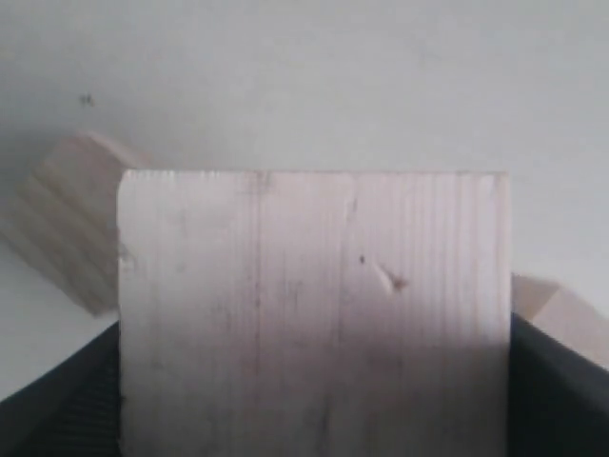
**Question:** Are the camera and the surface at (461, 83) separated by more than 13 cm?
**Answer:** Yes

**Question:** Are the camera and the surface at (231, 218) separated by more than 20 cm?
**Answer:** No

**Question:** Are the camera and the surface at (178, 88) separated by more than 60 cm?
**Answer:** No

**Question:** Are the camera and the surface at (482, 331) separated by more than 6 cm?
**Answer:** Yes

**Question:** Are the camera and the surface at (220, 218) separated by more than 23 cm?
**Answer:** No

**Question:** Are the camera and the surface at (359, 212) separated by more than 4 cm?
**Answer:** Yes

